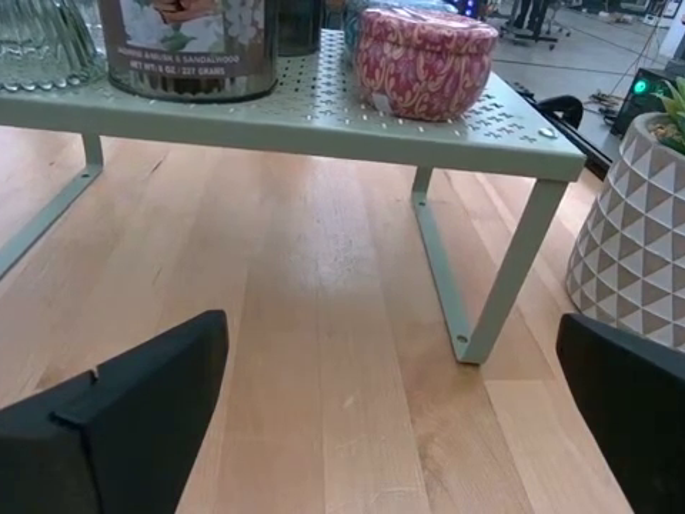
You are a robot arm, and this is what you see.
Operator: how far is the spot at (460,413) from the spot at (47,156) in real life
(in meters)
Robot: ~0.41 meters
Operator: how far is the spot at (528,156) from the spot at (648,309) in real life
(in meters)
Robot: ~0.15 meters
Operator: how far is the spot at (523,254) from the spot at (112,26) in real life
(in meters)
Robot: ~0.20 meters
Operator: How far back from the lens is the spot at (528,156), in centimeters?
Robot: ~19 centimeters
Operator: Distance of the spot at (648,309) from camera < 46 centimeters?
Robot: Yes
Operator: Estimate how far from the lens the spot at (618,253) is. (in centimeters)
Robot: ~28 centimeters
